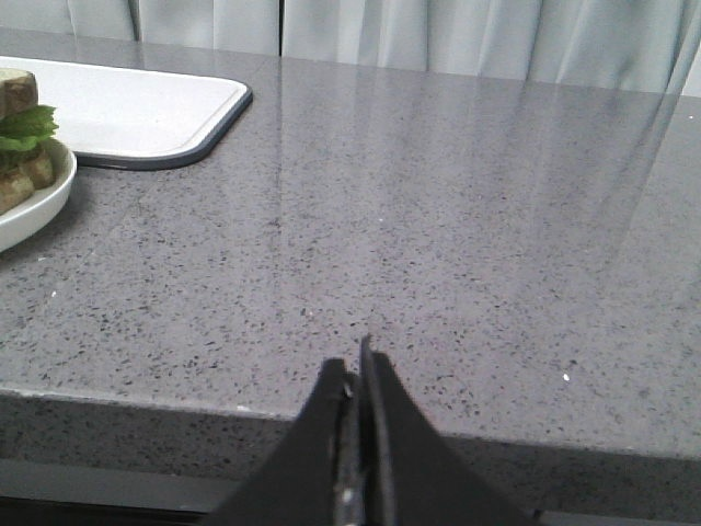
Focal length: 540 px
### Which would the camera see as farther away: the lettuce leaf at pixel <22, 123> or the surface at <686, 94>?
The farther one is the surface at <686, 94>.

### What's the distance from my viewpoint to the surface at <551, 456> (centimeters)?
Maybe 19.7 centimeters.

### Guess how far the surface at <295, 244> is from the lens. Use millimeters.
Approximately 301 millimeters.

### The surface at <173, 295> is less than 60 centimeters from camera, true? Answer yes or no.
yes

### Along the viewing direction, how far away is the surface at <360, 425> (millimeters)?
Maybe 99 millimeters.

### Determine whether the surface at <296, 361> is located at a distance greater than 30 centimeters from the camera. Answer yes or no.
no

